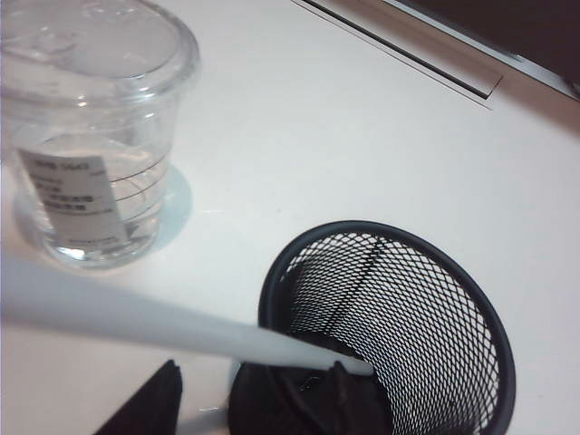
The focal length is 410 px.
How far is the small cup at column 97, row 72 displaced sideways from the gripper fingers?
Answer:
Left: 2.6 in
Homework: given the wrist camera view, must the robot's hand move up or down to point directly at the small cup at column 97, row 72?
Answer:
Up
